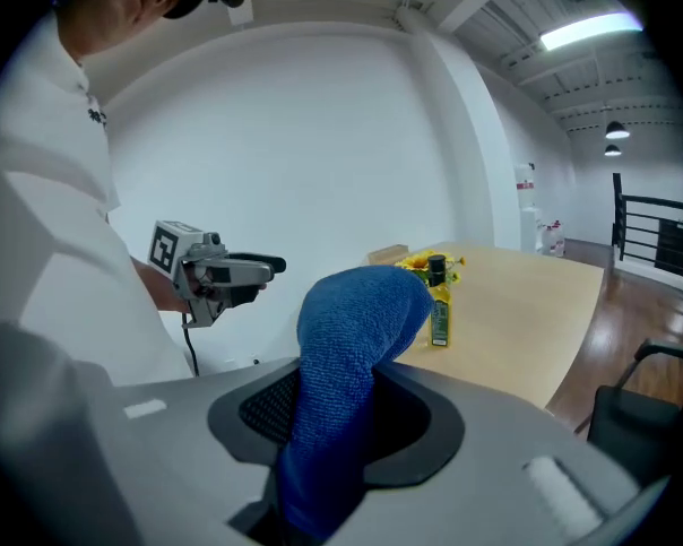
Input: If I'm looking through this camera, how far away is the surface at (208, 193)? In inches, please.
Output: Depth: 30.0 inches.
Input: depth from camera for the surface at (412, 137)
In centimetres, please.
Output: Depth: 96.3 centimetres.
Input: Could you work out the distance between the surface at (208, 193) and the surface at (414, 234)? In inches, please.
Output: Around 51.4 inches, point to point.
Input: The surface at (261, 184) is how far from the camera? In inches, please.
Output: Somewhere near 32.7 inches.
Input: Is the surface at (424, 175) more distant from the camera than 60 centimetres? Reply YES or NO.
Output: YES.
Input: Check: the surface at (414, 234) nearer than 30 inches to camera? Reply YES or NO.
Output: NO.
